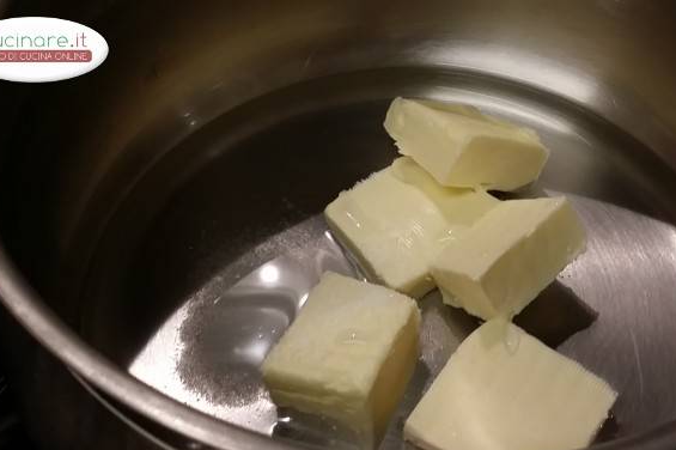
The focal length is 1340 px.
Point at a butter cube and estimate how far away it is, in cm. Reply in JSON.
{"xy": [509, 401], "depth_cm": 30.4}
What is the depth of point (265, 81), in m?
0.41
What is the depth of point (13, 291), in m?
0.27
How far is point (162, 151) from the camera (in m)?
0.39
